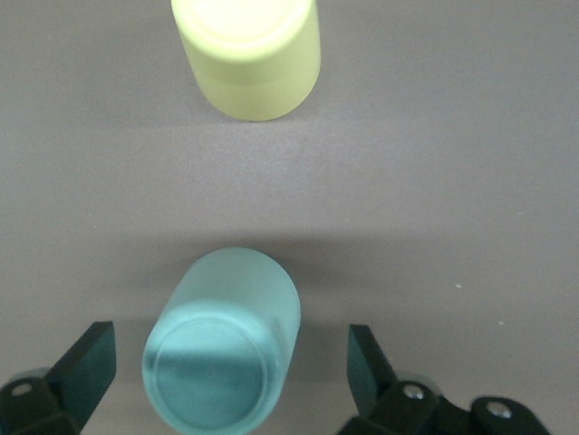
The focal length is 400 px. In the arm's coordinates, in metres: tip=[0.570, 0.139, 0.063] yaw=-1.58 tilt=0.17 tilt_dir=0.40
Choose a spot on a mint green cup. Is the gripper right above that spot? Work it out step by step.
Mint green cup: pixel (221, 342)
Going straight down, the gripper lands at: (235, 334)
Offset right in the image ≈ -0.004 m
Offset up in the image ≈ 0.000 m
Image right, in the arm's axes = (cos(yaw), sin(yaw)) = (cos(-1.58), sin(-1.58)) = (-0.009, -1.000)
Image up, in the arm's axes = (-sin(yaw), cos(yaw)) = (1.000, -0.009)
Move = offset right × image right + offset up × image up = -0.004 × (-0.009, -1.000) + 0.000 × (1.000, -0.009) = (0.000, 0.004) m
New position = tip + move = (0.570, 0.139) + (0.000, 0.004) = (0.570, 0.143) m
Distance to move = √(0.000² + 0.004²) = 0.004 m
Lined up (within 0.02 m)? 0.004 < 0.02, so yes
